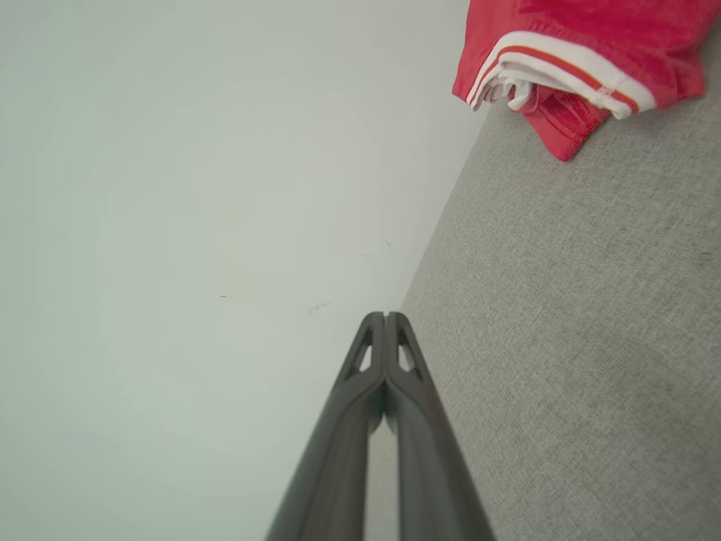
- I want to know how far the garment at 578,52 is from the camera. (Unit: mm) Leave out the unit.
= 135
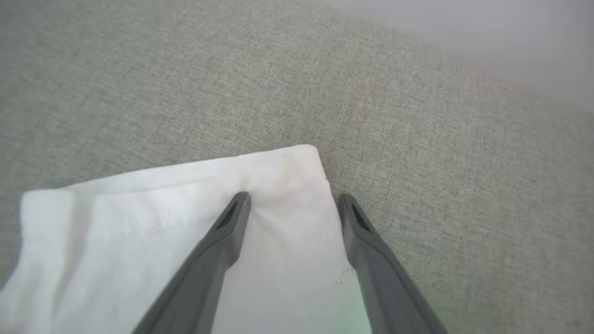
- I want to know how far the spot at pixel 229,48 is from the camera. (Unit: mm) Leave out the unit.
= 133
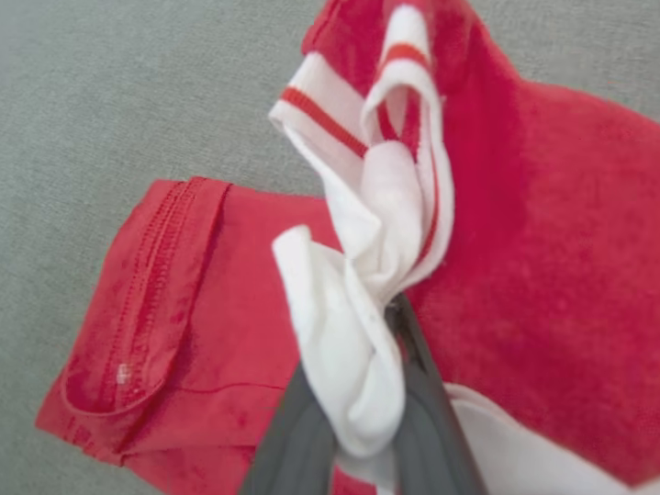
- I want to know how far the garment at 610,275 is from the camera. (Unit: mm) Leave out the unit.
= 140
